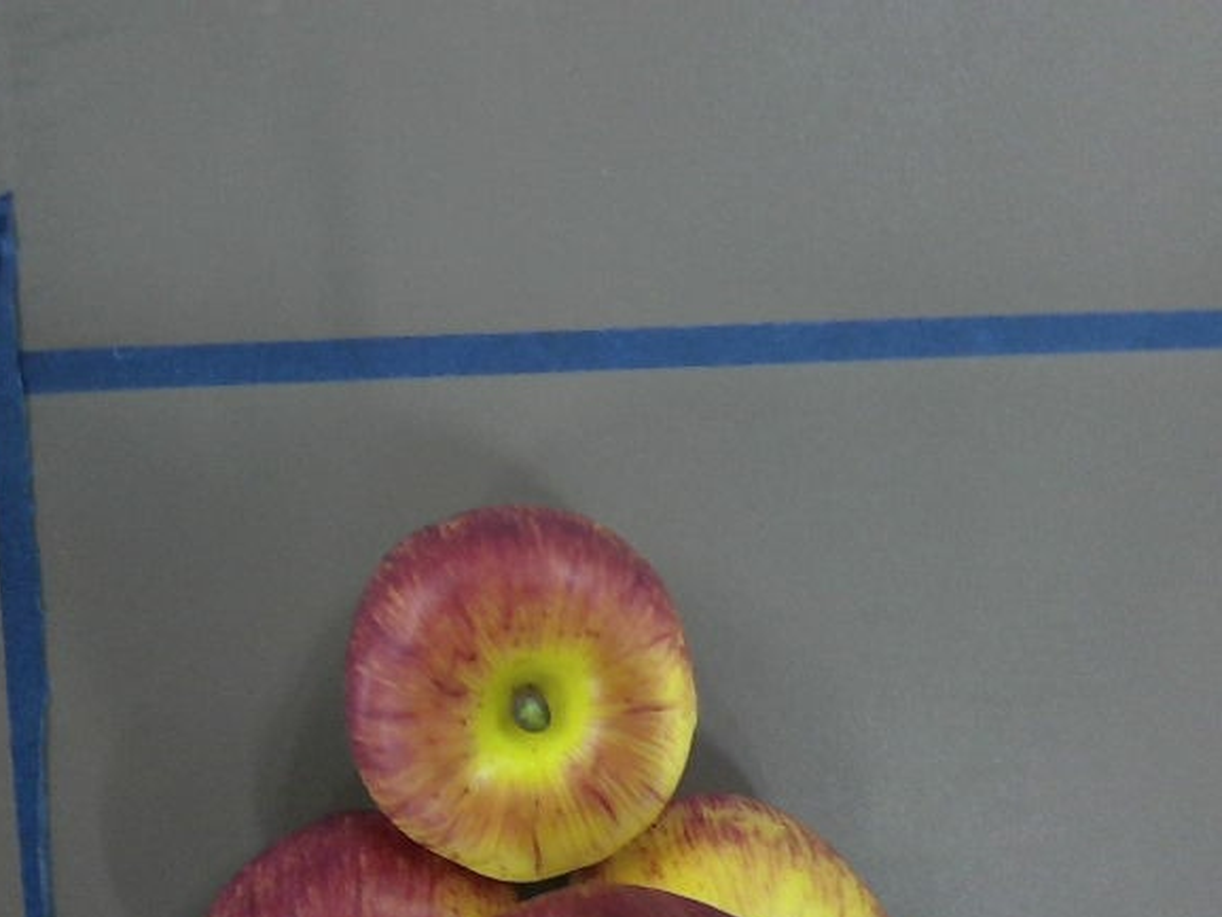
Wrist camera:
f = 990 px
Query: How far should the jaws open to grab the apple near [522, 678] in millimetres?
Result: about 61 mm
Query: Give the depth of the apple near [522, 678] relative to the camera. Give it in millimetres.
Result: about 171 mm
